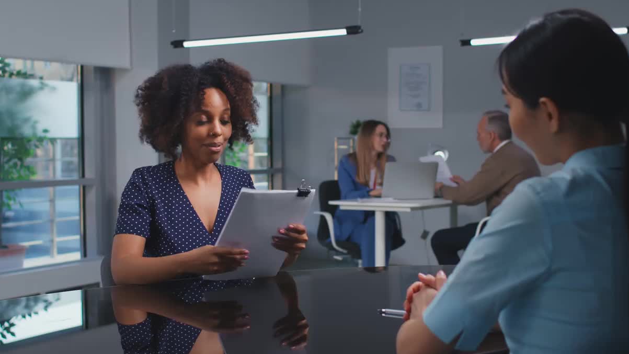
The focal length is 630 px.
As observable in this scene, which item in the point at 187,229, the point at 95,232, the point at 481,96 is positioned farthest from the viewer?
the point at 481,96

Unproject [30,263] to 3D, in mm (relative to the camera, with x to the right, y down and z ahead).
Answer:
(-2467, 750, 5479)

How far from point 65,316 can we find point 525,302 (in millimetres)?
1182

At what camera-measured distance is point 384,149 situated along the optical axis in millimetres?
6264

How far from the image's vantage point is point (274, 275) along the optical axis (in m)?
1.99

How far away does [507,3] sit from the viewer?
6905mm

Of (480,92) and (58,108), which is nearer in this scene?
(58,108)

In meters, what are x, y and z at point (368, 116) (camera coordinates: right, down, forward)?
(0.66, -0.74, 7.73)

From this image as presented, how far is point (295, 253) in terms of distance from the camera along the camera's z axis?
2007mm

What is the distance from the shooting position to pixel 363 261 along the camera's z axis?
18.7 feet

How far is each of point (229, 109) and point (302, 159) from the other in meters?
6.01

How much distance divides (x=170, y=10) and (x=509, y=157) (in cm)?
350

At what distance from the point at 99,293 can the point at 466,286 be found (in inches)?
50.4

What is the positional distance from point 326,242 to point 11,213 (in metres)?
2.76

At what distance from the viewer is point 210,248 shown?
5.90 feet

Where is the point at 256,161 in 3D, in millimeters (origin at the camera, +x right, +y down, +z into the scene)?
(-732, -200, 8050)

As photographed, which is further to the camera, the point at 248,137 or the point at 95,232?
the point at 95,232

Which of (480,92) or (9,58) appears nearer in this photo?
(9,58)

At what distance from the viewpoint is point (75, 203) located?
5865 millimetres

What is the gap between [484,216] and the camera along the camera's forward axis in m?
7.22

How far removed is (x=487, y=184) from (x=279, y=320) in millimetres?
3977

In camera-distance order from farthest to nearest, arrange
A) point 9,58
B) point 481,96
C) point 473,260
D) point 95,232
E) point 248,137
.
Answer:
point 481,96, point 95,232, point 9,58, point 248,137, point 473,260

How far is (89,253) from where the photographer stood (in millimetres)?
5942
